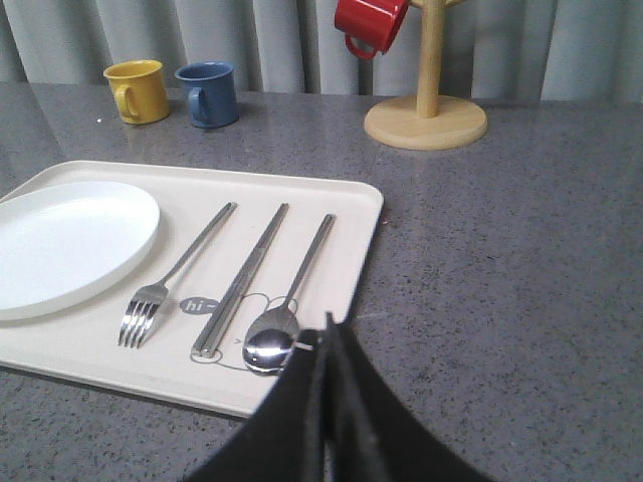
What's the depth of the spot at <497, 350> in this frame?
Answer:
roughly 31.8 centimeters
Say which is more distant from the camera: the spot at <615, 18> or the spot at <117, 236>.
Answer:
the spot at <615, 18>
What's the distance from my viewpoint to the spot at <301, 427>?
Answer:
roughly 7.4 centimeters
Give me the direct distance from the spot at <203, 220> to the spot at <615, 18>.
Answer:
roughly 53.2 centimeters
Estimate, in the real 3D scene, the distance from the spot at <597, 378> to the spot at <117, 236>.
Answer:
roughly 38.2 centimeters
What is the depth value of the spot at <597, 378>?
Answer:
roughly 29.7 centimeters
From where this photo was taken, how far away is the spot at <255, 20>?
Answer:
roughly 71.2 centimeters
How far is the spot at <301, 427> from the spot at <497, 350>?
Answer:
roughly 27.5 centimeters
